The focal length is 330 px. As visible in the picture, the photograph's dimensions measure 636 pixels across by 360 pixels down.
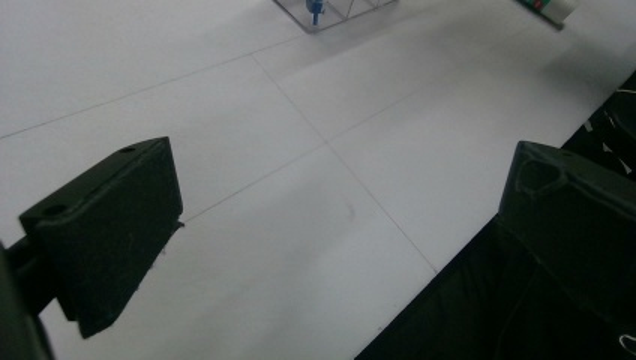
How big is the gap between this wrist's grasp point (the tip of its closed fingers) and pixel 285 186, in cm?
9.3

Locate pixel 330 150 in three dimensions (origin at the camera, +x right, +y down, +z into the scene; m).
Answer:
(0.008, -0.020, 0.218)

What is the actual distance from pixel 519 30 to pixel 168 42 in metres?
0.36

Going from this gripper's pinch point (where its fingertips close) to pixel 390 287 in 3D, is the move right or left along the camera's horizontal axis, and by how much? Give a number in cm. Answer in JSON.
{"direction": "right", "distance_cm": 3.6}

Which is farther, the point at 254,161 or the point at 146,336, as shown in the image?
the point at 254,161

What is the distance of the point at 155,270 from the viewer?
0.16m

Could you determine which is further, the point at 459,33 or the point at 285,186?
the point at 459,33

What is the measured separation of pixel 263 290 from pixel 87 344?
0.08 meters

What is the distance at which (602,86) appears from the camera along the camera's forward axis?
34.2 centimetres

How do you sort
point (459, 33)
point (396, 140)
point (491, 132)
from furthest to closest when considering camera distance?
point (459, 33), point (491, 132), point (396, 140)

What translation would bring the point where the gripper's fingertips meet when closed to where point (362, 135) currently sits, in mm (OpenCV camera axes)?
(27, -27, 123)

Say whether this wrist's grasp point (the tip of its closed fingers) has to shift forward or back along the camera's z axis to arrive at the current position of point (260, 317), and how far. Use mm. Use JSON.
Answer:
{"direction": "forward", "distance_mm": 52}

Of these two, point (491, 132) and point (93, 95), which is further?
point (491, 132)

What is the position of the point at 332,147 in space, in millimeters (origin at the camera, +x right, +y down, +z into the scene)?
(10, -22, 220)

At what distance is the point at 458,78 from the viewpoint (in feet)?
0.95

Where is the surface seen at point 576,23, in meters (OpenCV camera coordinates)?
(0.314, -0.191, 0.393)

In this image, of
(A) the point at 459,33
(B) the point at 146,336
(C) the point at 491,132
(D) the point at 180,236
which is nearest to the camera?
(B) the point at 146,336

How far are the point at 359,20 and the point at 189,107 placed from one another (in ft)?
0.58

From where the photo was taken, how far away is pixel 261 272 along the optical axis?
0.559ft

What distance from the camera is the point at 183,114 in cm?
20.4

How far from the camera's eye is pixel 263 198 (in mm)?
190

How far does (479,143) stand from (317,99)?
133 millimetres

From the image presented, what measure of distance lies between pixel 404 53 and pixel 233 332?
255 millimetres

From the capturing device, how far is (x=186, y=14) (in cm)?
24.7

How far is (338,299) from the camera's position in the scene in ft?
0.57

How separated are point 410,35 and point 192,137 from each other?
22.1cm

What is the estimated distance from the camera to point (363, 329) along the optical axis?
0.17 metres
